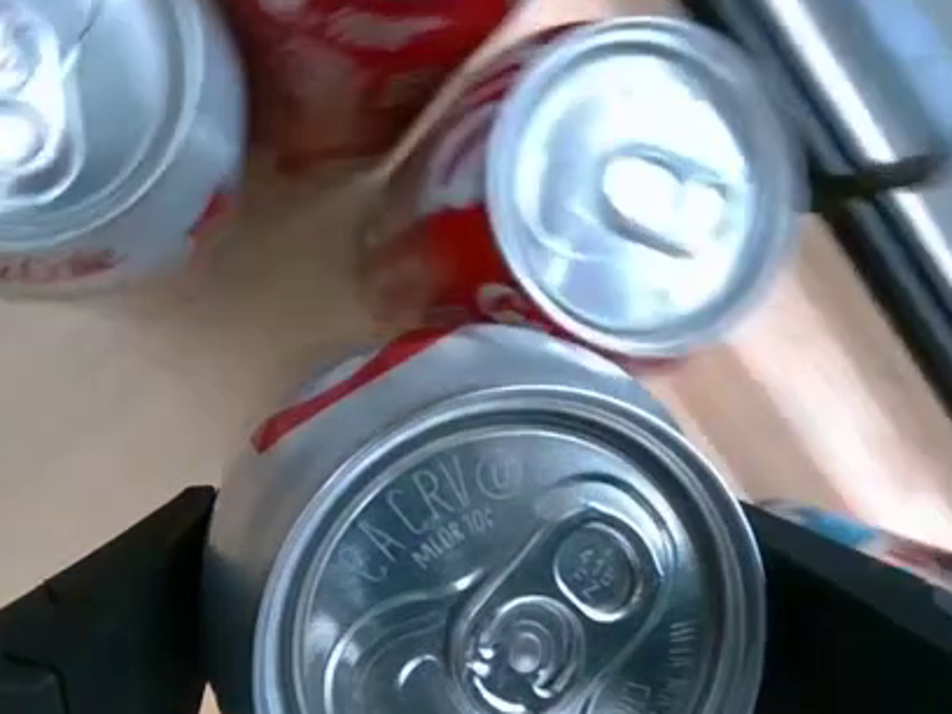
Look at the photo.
What's the camera's distance to the silver can at pixel (488, 582)? I need it in cm.
It's roughly 7.8 centimetres from the lens.
